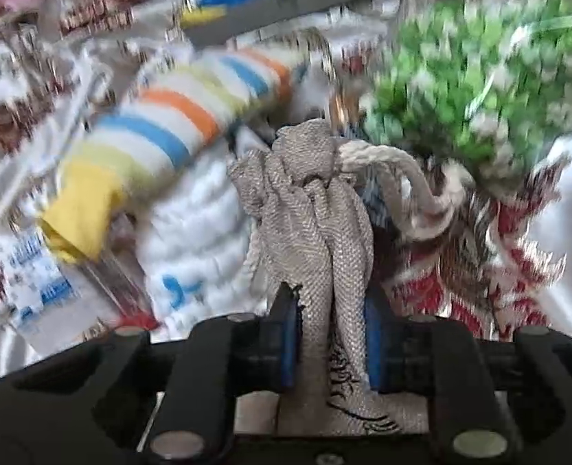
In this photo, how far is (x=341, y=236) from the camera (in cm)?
13.4

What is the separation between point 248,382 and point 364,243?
56 millimetres

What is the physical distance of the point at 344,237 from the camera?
0.439ft

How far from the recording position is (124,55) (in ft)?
2.087

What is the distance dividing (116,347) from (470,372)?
0.060 metres

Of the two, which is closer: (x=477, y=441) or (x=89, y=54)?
(x=477, y=441)

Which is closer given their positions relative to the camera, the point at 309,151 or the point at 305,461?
the point at 305,461

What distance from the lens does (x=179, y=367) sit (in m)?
0.081

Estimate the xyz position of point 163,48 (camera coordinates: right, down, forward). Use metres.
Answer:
(-0.163, -0.236, 0.626)

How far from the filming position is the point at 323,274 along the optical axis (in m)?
0.129

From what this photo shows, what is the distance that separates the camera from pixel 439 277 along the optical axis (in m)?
0.206

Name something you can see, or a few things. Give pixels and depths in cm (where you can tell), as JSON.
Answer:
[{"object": "pouch", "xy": [329, 226], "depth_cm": 13.7}, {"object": "sock", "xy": [171, 124]}]

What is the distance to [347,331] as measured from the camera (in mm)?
120

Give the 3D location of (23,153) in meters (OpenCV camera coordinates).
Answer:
(-0.302, -0.084, 0.528)

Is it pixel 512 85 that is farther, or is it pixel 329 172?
pixel 512 85

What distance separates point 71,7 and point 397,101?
2.006ft

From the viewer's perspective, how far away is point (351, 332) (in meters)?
0.119

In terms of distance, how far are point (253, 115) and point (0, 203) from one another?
349 mm
